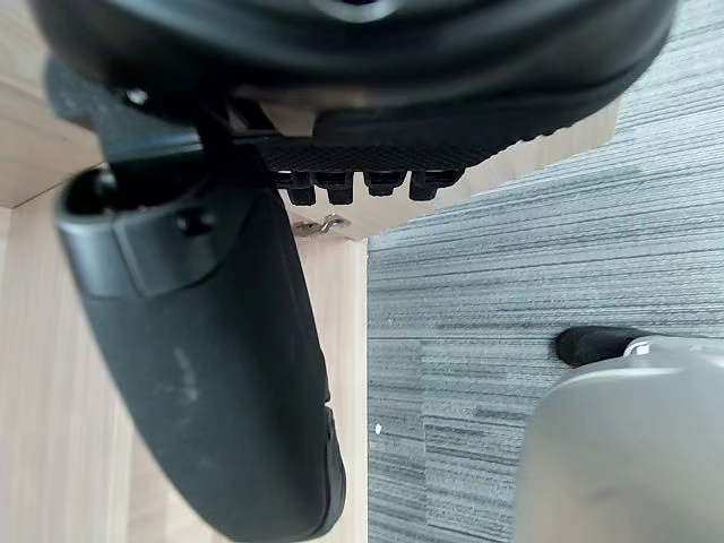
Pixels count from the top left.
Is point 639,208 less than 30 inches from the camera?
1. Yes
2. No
1
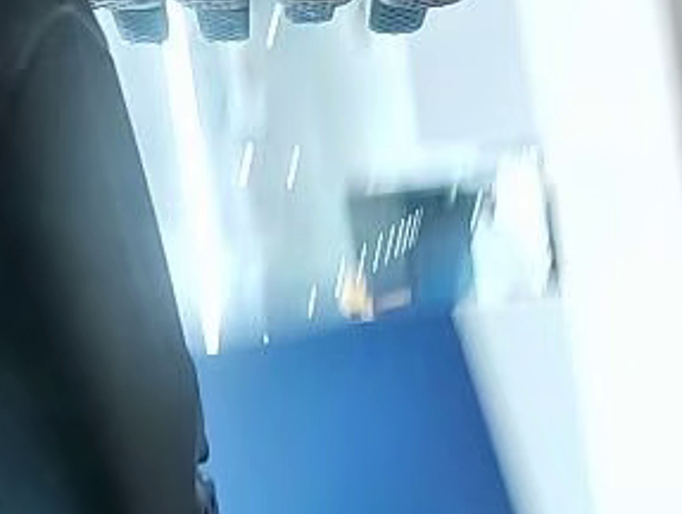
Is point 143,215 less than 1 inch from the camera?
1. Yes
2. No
2
